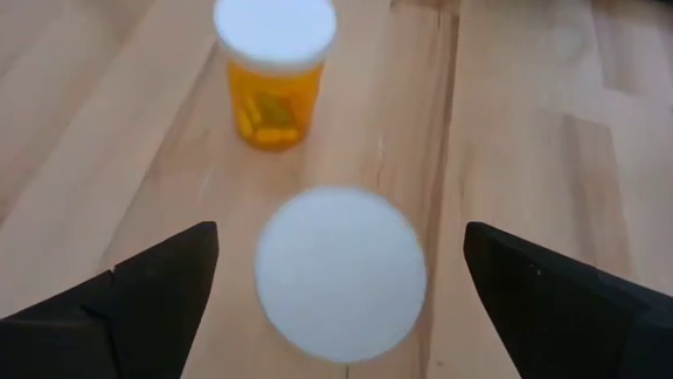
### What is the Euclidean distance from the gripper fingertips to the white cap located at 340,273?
That's about 17 millimetres.

